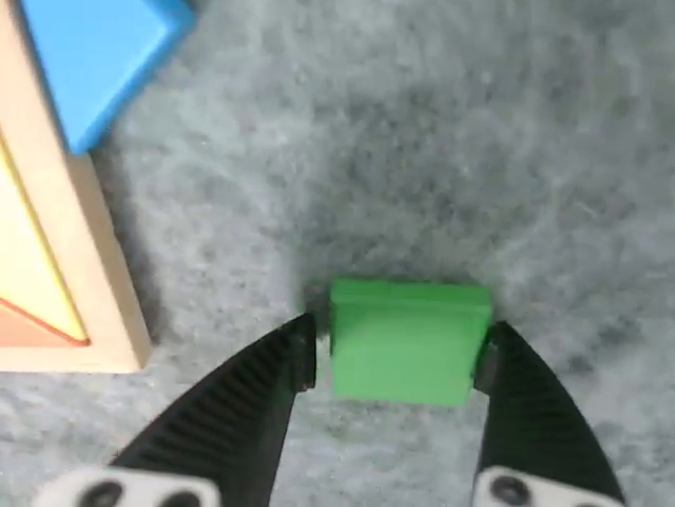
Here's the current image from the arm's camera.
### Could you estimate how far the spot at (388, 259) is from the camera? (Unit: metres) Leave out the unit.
0.113

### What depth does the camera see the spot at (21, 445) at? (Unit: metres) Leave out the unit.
0.173

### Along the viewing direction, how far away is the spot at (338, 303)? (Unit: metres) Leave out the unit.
0.114

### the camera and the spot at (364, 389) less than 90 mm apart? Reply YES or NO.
NO

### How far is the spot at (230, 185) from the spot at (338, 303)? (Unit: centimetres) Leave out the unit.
3.7

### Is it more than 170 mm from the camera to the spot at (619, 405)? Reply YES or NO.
NO

